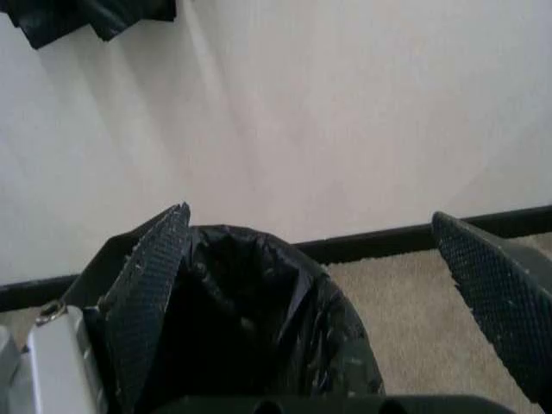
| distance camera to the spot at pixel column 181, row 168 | 48.4 centimetres |
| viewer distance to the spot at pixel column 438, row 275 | 54.0 centimetres |
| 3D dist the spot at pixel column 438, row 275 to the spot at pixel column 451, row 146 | 18.9 centimetres |
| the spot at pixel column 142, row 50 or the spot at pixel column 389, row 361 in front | the spot at pixel column 142, row 50 |
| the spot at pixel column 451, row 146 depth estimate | 48.7 centimetres |
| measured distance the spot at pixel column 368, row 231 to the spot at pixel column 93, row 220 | 53.7 centimetres |
